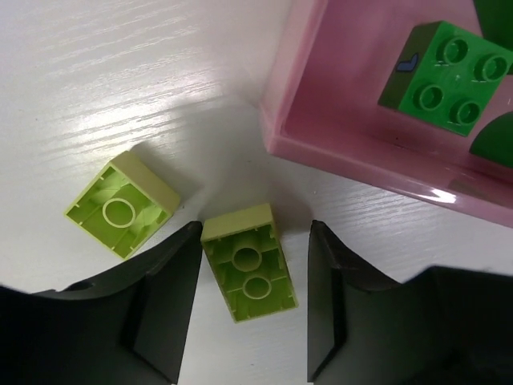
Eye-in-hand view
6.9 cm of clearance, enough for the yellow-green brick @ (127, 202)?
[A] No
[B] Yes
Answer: B
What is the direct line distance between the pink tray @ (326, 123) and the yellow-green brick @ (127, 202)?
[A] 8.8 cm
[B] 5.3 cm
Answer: A
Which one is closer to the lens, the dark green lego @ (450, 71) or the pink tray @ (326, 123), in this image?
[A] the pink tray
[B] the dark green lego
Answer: B
